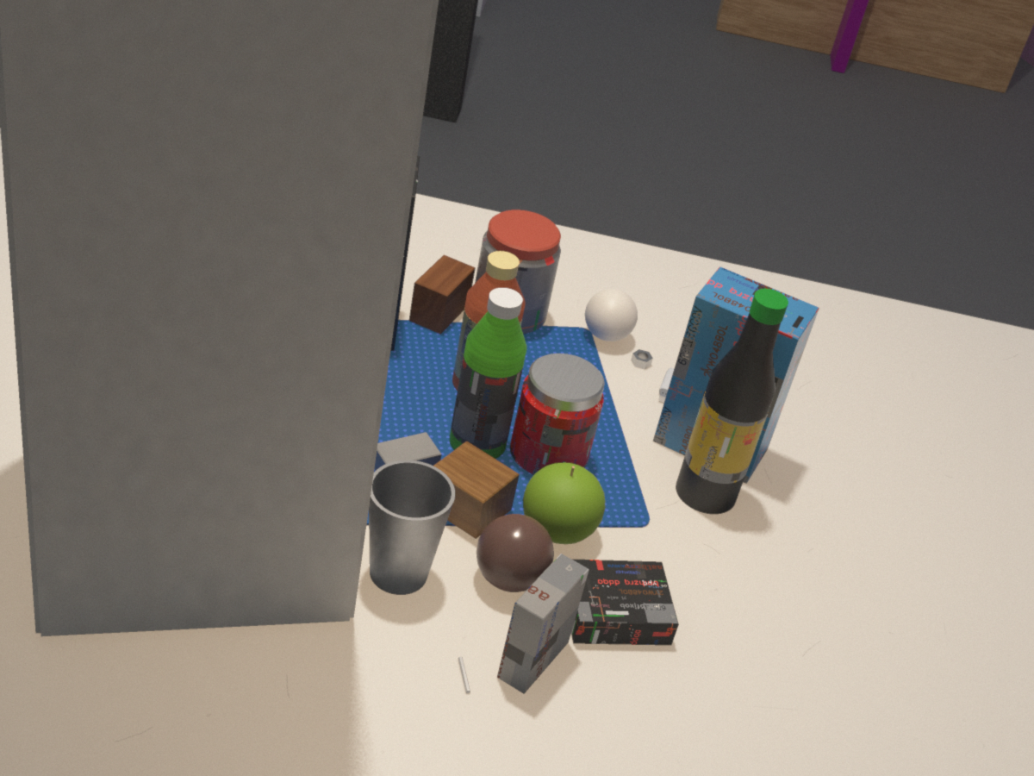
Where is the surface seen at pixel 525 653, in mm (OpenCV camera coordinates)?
(6, 209, 1113)

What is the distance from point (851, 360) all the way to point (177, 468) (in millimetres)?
839

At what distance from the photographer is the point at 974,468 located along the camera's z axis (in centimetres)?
146.5

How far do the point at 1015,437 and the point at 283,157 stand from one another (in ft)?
3.138

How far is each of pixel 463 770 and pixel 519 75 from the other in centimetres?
296.0

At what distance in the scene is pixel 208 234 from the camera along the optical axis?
2.949 feet

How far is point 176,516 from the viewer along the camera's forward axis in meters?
1.049

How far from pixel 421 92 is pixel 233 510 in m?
0.365

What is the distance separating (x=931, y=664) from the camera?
4.062 ft

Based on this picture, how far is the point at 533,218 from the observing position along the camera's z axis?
1485mm

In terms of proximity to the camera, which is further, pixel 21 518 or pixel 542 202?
pixel 542 202

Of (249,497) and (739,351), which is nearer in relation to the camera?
(249,497)

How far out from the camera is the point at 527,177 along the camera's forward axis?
3.394 metres

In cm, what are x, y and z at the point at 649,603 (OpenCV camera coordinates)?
(11.2, 18.2, 120.0)

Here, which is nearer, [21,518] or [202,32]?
[202,32]

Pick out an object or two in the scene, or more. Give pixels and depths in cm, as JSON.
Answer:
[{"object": "cup", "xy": [405, 537], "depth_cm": 114.4}, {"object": "box", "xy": [625, 604], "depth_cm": 119.4}]

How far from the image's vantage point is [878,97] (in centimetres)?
407.4

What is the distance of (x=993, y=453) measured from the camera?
1490 millimetres
